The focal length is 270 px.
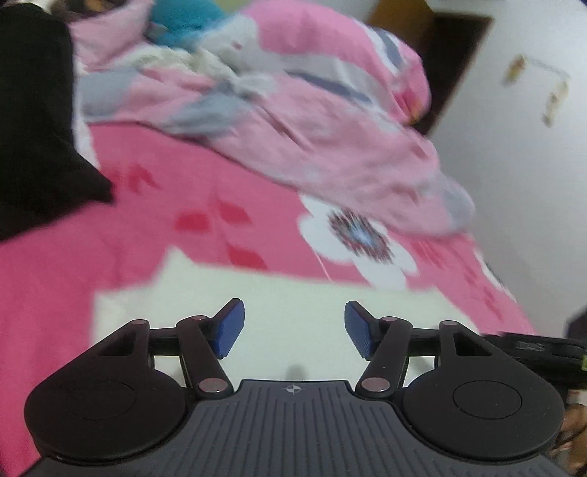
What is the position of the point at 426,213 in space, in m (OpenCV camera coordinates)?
(0.323, -0.070, 0.621)

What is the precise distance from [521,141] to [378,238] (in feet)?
5.012

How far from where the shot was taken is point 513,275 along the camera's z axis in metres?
1.162

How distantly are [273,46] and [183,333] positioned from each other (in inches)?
31.86

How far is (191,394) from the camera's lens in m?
0.058

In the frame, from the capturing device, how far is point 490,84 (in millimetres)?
1358

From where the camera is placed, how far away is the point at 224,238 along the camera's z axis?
1.070ft

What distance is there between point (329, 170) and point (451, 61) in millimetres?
2211

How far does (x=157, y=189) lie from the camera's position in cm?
33.2

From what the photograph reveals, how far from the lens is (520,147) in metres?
1.179

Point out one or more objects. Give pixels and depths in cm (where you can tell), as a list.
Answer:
- white garment (294, 294): 26.8 cm
- crumpled quilt (312, 128): 56.6 cm
- black garment (33, 128)
- pink bed sheet (55, 294)

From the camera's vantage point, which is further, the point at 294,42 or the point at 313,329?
the point at 294,42

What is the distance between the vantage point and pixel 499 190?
1324 mm

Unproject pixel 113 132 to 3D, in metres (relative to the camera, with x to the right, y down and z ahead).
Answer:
(-0.324, -0.197, 0.388)

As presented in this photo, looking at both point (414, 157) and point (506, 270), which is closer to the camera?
point (414, 157)

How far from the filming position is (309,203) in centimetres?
48.4

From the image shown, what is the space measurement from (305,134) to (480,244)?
142.3 cm

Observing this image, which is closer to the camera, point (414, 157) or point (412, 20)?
point (414, 157)
